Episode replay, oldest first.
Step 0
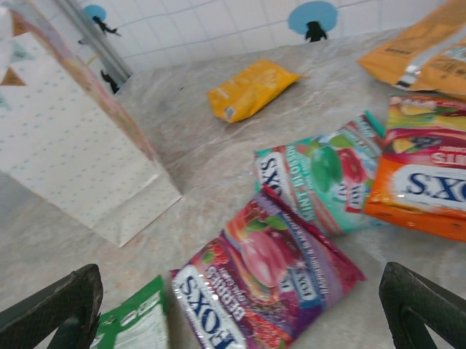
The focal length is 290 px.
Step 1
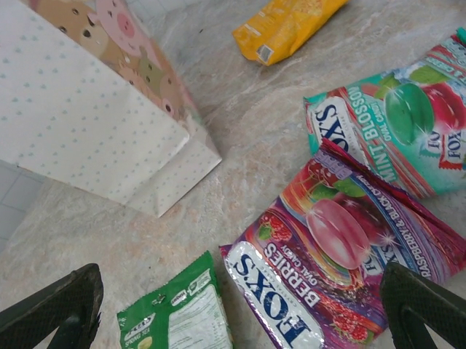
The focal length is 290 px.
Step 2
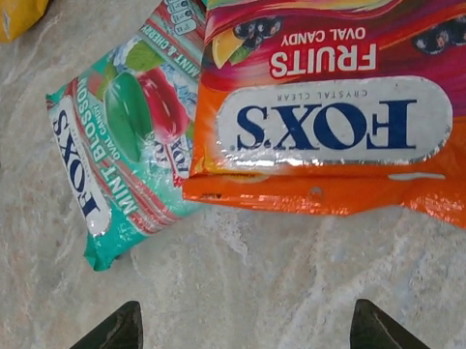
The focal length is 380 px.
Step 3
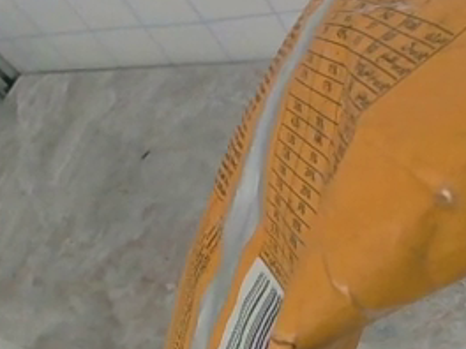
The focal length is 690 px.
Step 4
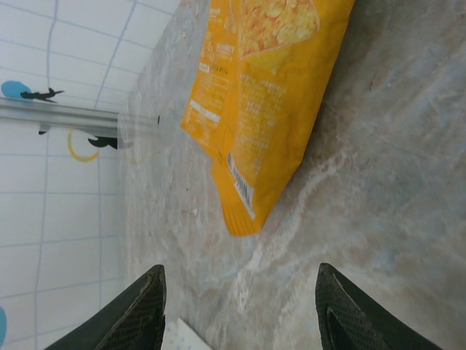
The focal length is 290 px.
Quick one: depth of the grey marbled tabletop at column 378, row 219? about 10.3 centimeters
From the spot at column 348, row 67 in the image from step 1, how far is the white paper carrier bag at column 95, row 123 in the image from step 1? about 26.1 centimeters
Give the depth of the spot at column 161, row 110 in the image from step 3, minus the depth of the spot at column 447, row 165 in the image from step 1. 43.1 centimeters
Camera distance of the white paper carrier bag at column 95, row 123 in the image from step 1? about 22.8 centimeters
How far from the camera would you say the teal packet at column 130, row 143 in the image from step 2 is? about 21.5 centimeters
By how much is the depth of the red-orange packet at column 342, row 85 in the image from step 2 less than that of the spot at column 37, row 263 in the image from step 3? 44.1 centimeters
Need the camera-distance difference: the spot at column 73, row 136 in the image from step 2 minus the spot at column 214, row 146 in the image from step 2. about 6.1 centimeters
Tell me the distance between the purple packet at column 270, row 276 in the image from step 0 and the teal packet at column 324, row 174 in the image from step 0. about 11.2 centimeters
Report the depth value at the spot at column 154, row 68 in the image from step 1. about 28.4 centimeters
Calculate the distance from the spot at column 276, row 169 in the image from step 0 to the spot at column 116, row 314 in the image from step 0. about 23.9 centimeters
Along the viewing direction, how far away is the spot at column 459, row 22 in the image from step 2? about 14.4 centimeters
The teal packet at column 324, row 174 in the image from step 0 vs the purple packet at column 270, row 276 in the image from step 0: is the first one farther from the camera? yes
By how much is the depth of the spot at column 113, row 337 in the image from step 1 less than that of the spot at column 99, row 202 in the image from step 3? 28.7 centimeters
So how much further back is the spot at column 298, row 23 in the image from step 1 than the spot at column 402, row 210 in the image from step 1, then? about 16.0 centimeters
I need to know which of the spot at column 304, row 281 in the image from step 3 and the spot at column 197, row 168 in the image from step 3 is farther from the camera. the spot at column 197, row 168 in the image from step 3
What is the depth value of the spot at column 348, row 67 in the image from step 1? about 30.8 centimeters
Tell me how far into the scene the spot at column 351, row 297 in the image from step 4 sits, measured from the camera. about 6.9 centimeters
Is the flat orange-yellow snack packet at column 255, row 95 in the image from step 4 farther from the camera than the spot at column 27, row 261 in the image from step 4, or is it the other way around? the spot at column 27, row 261 in the image from step 4
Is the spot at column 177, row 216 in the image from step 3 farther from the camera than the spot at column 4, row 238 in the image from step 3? no
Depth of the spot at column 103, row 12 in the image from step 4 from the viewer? about 32.2 centimeters
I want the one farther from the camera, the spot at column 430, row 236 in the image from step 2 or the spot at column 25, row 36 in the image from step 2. the spot at column 25, row 36 in the image from step 2
